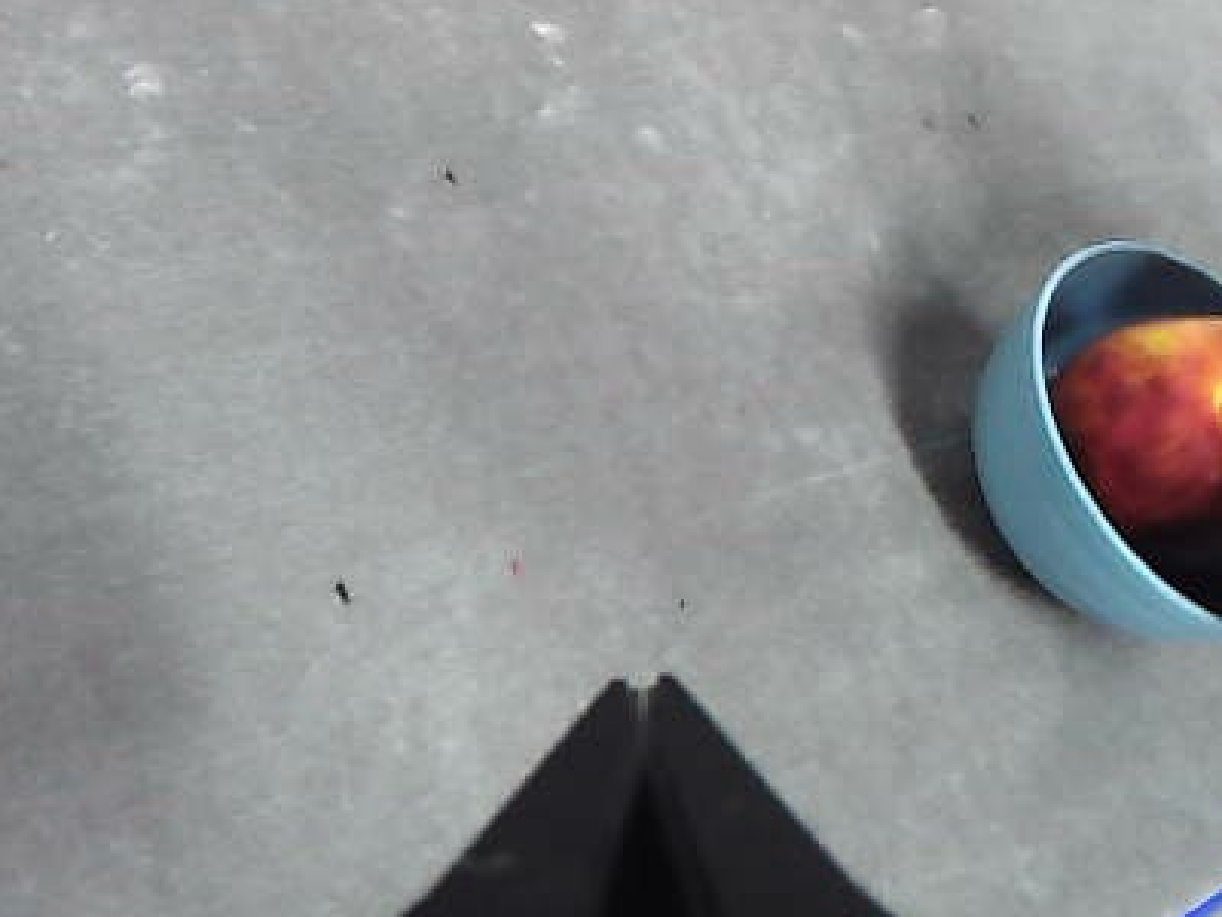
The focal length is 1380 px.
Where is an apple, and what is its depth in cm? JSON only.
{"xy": [1189, 423], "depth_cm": 37.4}
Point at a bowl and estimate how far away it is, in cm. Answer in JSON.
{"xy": [1116, 285], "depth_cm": 42.9}
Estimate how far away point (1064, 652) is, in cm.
41.9
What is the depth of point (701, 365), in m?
0.398
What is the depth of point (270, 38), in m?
0.374
